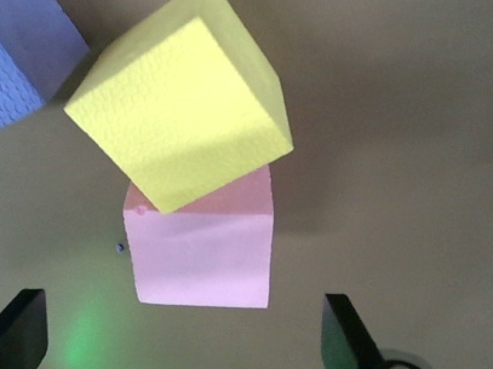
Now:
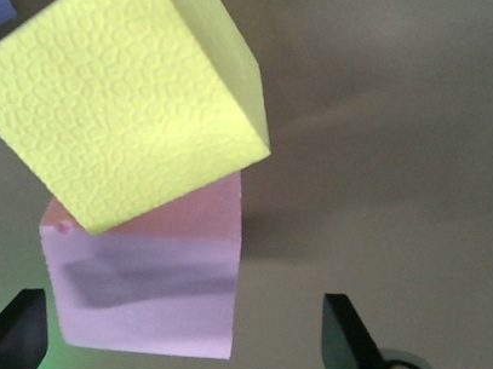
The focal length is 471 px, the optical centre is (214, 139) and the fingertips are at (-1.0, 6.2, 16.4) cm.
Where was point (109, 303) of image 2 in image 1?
[173, 266]
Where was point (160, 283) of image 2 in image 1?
[213, 249]
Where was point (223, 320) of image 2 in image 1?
[261, 276]
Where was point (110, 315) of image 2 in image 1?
[174, 276]
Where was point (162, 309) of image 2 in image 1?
[214, 269]
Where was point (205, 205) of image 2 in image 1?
[245, 188]
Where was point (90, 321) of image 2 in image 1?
[158, 281]
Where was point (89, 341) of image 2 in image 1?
[156, 298]
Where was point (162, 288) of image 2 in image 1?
[214, 254]
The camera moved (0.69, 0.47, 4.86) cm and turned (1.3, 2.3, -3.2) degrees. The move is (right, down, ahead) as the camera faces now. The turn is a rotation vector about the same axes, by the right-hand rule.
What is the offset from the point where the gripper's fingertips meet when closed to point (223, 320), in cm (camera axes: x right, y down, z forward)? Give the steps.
Same point in image 1: (261, 276)
Lens distortion: small
Corrected for the turn = (261, 276) rotated by (-1.3, -2.3, 3.2) degrees = (234, 289)
Parallax in y = 289 - 320 = -31 px
Pixels from centre = 289 - 139 = 150 px
Depth = (focal length * move down - pixels from centre * move ahead) / parallax = (471 * 0.47 - 150 * 4.86) / (-31) = (221.37 - 729) / (-31) = -507.63 / (-31) = 16.4 cm
Right of the camera = (x - centre x) * depth / focal length = (223 - 214) * 16.4 / 471 = 0.3 cm
Down from the camera = (y - centre y) * depth / focal length = (320 - 139) * 16.4 / 471 = 6.3 cm
Offset = (right, down, depth) - fingertips = (0.3, 6.3, 16.4) - (-1.0, 6.2, 16.4) = (1.3, 0.1, 0.0) cm
Would closing now pinch that exact spot? yes
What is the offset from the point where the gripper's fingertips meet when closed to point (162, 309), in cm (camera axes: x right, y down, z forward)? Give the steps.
Same point in image 1: (214, 269)
Lens distortion: small
Corrected for the turn = (214, 269) rotated by (-1.3, -2.3, 3.2) degrees = (187, 280)
Parallax in y = 280 - 309 = -29 px
Pixels from centre = 280 - 139 = 141 px
Depth = (focal length * move down - pixels from centre * move ahead) / parallax = (471 * 0.47 - 141 * 4.86) / (-29) = (221.37 - 685.26) / (-29) = -463.89 / (-29) = 16.0 cm
Right of the camera = (x - centre x) * depth / focal length = (162 - 214) * 16.0 / 471 = -1.8 cm
Down from the camera = (y - centre y) * depth / focal length = (309 - 139) * 16.0 / 471 = 5.8 cm
Offset = (right, down, depth) - fingertips = (-1.8, 5.8, 16.0) - (-1.0, 6.2, 16.4) = (-0.8, -0.4, -0.4) cm
Would closing now pinch that exact spot? yes
